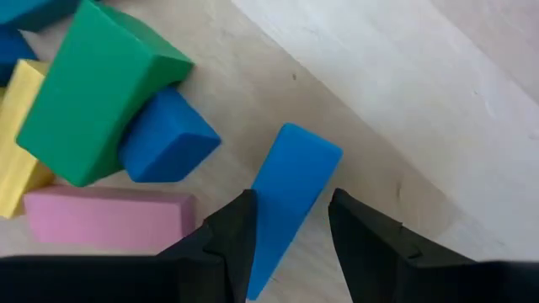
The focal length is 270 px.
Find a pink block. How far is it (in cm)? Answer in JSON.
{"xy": [107, 218], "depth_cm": 11.7}
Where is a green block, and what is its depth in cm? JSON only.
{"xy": [116, 62], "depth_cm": 8.5}
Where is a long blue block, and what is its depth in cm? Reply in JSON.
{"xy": [15, 50], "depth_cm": 11.2}
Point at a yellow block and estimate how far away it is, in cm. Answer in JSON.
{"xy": [25, 175], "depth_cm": 11.7}
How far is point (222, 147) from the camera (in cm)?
11.8
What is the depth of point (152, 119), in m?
0.096
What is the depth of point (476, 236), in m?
0.114
